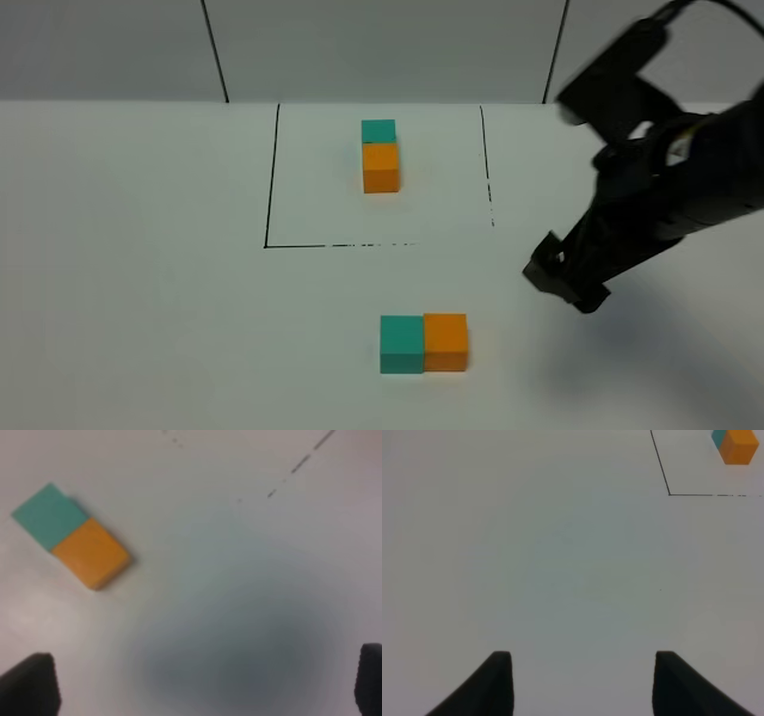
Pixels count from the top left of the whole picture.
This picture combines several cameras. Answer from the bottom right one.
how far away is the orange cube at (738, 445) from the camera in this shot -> Around 51.1 centimeters.
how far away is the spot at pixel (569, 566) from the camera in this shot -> Around 39.7 centimeters.
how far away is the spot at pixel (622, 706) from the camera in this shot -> Around 30.0 centimeters.
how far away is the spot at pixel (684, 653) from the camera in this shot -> Around 33.3 centimeters.
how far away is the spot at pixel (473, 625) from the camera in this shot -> Around 34.6 centimeters.
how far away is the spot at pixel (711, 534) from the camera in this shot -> Around 43.8 centimeters.
